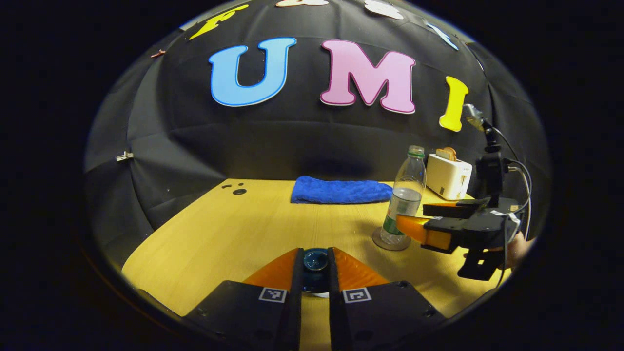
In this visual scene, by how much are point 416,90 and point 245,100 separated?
0.645 meters

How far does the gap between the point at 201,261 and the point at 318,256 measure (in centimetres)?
28.3

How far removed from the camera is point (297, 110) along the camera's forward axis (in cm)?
50.7

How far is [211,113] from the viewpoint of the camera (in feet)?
1.561

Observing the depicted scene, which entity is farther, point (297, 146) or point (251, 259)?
point (297, 146)

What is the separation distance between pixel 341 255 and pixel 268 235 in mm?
275

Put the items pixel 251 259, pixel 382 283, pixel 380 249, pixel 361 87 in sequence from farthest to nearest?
pixel 361 87
pixel 380 249
pixel 251 259
pixel 382 283

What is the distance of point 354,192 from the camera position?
554mm

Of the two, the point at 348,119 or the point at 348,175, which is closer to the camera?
the point at 348,119

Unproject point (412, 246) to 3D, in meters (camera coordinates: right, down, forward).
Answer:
(0.218, 0.172, 0.275)

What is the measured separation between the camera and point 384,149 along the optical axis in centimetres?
57.8

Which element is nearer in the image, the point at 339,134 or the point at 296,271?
the point at 296,271

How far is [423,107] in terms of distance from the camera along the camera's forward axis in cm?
45.4

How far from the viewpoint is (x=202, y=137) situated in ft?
1.757

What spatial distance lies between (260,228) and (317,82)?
1.783 ft

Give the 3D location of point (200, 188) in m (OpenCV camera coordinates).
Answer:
(-0.587, 0.054, 0.652)

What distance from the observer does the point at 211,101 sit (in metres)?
0.443

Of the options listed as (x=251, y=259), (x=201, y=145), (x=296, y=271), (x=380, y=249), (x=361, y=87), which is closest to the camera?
(x=296, y=271)

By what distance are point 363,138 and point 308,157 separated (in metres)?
0.230

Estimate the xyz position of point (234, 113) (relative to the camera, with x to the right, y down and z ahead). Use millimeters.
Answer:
(-307, -281, 492)

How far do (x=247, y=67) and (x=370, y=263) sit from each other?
0.740 m

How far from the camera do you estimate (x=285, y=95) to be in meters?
0.472

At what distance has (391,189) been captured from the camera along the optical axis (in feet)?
1.631
